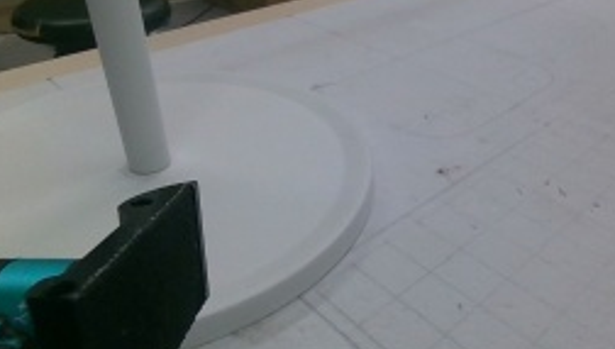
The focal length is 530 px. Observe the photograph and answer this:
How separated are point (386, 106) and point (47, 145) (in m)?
0.19

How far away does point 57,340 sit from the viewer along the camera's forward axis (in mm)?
65

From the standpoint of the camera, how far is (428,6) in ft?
1.59

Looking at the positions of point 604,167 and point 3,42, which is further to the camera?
point 3,42

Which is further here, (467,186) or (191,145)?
(191,145)

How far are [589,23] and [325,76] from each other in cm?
25.6

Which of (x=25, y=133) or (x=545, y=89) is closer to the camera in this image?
(x=25, y=133)

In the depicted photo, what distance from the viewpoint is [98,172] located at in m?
0.26

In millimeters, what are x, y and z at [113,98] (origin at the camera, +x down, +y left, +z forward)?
(-32, 82, 237)

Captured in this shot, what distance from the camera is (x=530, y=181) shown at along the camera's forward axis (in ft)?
0.83

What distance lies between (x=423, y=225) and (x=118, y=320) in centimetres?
17.5

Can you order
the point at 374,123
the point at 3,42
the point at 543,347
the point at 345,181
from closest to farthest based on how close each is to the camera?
1. the point at 543,347
2. the point at 345,181
3. the point at 374,123
4. the point at 3,42

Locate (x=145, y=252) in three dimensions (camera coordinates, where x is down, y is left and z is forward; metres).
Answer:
(0.012, 0.024, 0.081)

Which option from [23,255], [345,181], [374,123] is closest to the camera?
[23,255]

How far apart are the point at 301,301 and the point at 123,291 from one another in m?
0.13

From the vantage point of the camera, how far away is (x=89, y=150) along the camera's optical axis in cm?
27.6

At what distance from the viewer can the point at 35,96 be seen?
0.35m

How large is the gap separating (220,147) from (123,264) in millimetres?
200

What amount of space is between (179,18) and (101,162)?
2311 mm

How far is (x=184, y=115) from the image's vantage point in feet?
0.99

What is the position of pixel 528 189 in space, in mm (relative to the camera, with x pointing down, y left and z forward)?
(7, -108, 249)

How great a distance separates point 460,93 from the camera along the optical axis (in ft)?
1.10

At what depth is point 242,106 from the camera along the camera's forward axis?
0.31 metres
